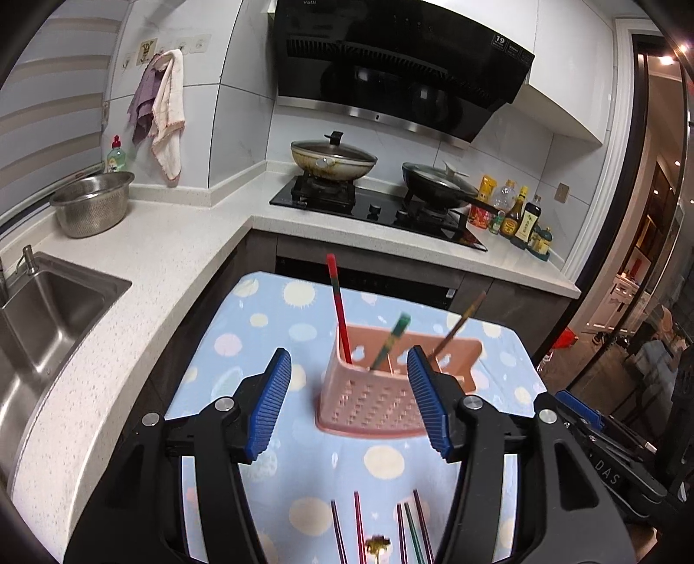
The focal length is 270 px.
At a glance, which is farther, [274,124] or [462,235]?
[274,124]

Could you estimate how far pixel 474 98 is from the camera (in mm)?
789

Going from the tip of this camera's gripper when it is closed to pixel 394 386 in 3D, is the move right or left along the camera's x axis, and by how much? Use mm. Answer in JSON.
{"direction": "right", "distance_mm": 47}

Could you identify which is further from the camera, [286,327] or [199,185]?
[199,185]

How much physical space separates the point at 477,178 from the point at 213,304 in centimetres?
129.0

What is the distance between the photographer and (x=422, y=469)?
0.920 ft

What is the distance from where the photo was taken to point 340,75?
2.681 ft

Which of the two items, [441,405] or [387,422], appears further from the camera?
[387,422]

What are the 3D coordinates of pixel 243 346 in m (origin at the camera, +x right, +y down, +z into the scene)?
(-0.165, 0.103, 0.390)

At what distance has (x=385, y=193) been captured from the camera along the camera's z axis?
1216 mm

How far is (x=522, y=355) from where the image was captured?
0.522 meters

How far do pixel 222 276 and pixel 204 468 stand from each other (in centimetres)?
54.5

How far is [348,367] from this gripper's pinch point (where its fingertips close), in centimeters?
11.3

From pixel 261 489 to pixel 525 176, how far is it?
1634 millimetres

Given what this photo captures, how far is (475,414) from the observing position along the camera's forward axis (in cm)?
6.8

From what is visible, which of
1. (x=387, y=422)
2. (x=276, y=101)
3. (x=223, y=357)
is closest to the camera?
(x=387, y=422)

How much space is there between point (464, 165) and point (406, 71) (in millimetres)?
571

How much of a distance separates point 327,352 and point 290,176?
0.958 m

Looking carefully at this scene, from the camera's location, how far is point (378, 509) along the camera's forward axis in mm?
226

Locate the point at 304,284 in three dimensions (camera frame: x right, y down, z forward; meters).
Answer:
(-0.087, 0.005, 0.538)

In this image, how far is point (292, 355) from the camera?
39.9 centimetres

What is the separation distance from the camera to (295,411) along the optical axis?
0.321 metres

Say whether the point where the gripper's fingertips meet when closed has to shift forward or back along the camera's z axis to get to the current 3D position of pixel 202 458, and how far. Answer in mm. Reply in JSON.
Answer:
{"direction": "back", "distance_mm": 80}

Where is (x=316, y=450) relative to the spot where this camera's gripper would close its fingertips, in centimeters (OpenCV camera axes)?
(-3.8, 17.5, 15.2)

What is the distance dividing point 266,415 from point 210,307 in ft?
1.555

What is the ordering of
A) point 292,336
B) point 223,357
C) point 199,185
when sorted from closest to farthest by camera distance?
point 223,357, point 292,336, point 199,185

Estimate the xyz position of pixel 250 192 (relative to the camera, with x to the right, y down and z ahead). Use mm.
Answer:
(-332, -305, 840)
